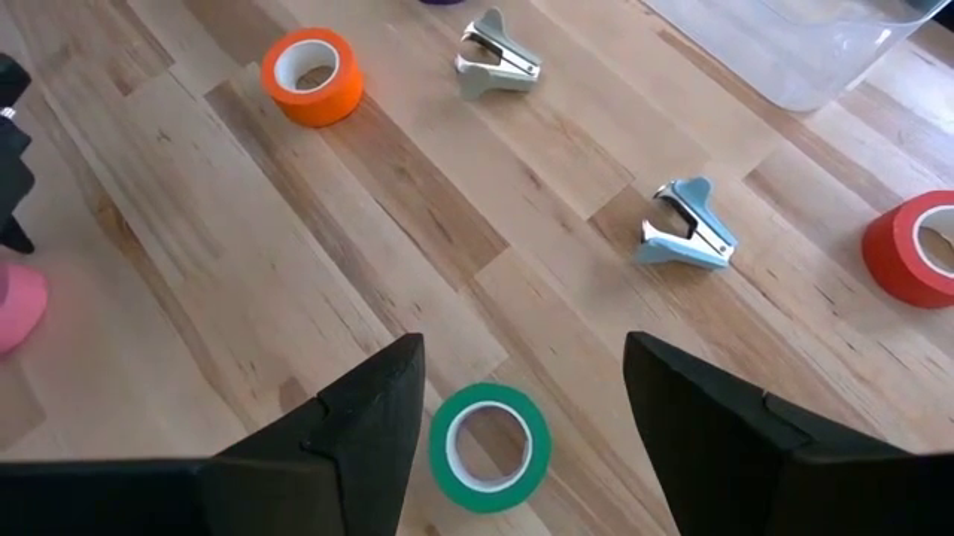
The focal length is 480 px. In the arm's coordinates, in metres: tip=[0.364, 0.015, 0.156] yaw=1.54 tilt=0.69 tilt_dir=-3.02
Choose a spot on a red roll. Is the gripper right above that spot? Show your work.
Red roll: pixel (913, 277)
Spot straight below the gripper: (543, 398)
Offset right in the picture: about 0.197 m
Offset up in the picture: about 0.061 m
Picture right, in the arm's axes = (cos(yaw), sin(yaw)) = (cos(1.54), sin(1.54)) = (0.031, 1.000)
Picture up, in the arm's axes = (-sin(yaw), cos(yaw)) = (-1.000, 0.031)
Move = offset right * picture right + offset up * picture up = 0.197 * (0.031, 1.000) + 0.061 * (-1.000, 0.031) = (-0.055, 0.199) m
Target = tip + move = (0.364, 0.015) + (-0.055, 0.199) = (0.309, 0.214) m
Distance to move = sqrt((-0.055)^2 + 0.199^2) = 0.206 m
Lined up (within 0.02 m)? 0.206 >= 0.02, so no
